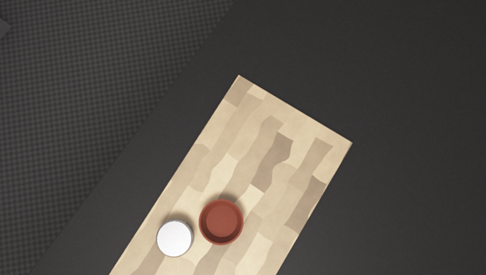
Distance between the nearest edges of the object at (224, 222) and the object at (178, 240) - 1.8 cm
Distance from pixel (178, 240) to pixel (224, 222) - 11.5 cm
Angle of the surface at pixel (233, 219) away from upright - 89 deg
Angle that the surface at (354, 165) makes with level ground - 0 deg
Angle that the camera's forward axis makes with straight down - 9 deg
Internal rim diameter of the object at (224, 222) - 9.6 cm
